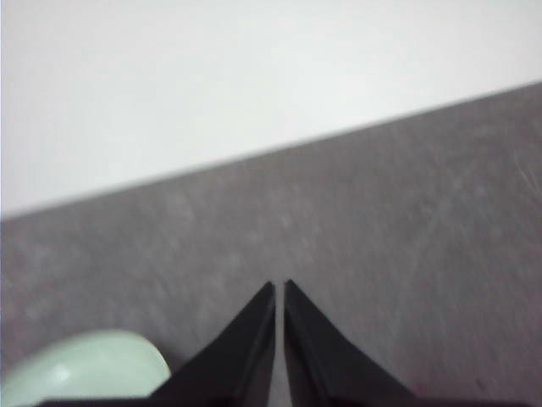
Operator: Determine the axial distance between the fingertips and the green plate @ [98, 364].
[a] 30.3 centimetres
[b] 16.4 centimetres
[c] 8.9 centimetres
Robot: b
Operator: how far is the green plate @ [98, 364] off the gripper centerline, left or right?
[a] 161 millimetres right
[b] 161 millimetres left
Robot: b
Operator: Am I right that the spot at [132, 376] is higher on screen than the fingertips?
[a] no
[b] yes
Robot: a
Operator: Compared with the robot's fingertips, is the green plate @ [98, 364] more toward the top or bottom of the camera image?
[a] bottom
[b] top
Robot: a
